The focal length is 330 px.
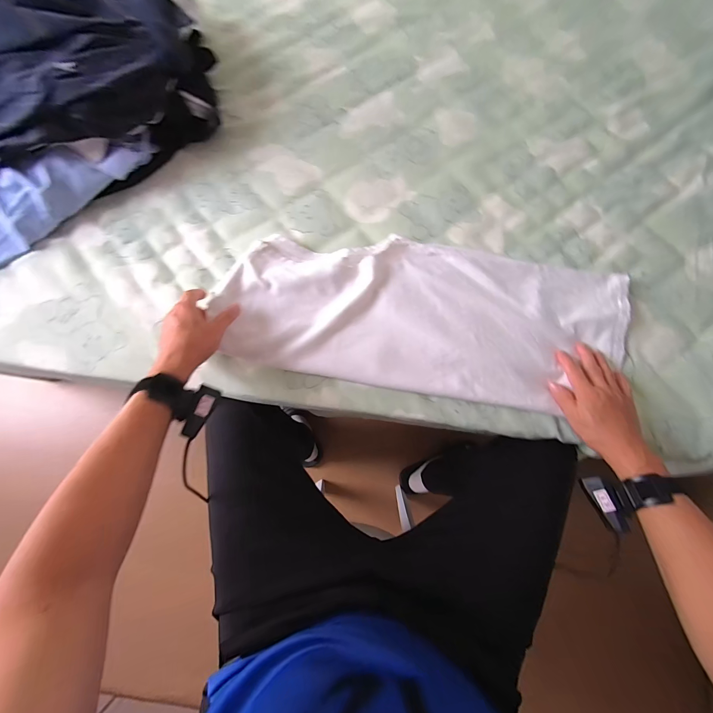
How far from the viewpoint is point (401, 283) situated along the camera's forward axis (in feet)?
1.853

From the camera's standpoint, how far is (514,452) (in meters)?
0.615

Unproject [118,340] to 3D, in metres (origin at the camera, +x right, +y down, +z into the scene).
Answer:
(-0.399, -0.026, 0.547)

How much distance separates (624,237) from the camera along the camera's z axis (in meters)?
0.600

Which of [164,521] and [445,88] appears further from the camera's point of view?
[164,521]

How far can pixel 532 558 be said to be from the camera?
0.533 meters

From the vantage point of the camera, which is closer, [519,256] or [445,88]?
[519,256]

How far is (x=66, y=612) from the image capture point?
245 mm

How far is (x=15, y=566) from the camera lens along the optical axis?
0.839ft

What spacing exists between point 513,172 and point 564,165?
104mm

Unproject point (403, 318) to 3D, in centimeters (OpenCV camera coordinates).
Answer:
(7.9, -6.4, 55.2)

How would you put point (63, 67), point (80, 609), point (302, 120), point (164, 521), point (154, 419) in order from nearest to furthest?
1. point (80, 609)
2. point (154, 419)
3. point (63, 67)
4. point (302, 120)
5. point (164, 521)

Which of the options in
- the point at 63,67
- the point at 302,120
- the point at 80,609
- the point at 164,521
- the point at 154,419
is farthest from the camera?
the point at 164,521

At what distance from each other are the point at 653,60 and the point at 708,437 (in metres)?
0.791

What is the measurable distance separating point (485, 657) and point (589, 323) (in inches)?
21.13

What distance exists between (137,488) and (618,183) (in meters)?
0.940

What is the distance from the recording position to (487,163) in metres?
0.635

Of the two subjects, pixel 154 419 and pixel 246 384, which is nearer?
pixel 154 419

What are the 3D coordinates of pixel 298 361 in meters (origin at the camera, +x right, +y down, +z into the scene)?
(-0.094, 0.008, 0.525)

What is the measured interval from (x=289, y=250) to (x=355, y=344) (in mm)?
210

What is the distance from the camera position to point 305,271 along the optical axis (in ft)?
1.809

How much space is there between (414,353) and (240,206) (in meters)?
0.423

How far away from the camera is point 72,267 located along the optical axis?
577 millimetres
